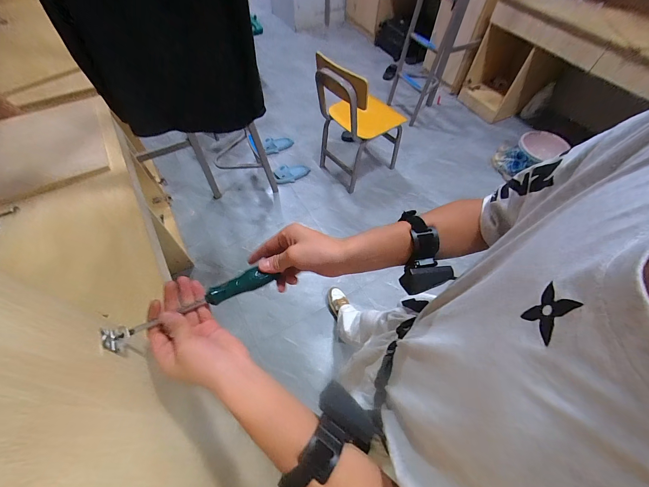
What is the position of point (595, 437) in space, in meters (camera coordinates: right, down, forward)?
(0.131, 0.094, 0.135)

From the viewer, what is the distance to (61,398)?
0.715 feet

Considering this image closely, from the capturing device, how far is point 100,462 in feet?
0.744

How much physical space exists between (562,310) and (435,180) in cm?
184.5

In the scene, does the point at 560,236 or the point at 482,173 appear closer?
the point at 560,236

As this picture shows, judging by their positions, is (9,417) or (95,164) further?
(95,164)

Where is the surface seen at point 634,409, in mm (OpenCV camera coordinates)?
(140, 75, 126)

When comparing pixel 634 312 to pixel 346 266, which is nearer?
pixel 634 312

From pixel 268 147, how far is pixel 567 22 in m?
1.901

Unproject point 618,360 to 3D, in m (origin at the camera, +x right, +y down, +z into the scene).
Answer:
(0.146, 0.058, 0.139)

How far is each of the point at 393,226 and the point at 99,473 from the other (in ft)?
1.237

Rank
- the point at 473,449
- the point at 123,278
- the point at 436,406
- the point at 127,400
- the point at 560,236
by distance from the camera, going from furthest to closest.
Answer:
1. the point at 123,278
2. the point at 127,400
3. the point at 436,406
4. the point at 560,236
5. the point at 473,449

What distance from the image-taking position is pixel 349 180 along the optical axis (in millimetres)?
1827

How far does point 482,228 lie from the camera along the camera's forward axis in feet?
1.273

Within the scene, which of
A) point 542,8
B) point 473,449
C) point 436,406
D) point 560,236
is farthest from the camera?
point 542,8

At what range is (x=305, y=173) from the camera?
187.2cm

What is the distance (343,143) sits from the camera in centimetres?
200.9

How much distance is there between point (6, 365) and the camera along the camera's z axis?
18.7 centimetres

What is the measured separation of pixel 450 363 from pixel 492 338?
0.058m

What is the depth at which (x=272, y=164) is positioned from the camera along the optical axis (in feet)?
6.098

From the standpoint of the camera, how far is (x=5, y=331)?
197 millimetres

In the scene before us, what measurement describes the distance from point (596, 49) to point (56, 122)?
245.9 cm

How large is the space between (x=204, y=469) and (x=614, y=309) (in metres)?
0.488
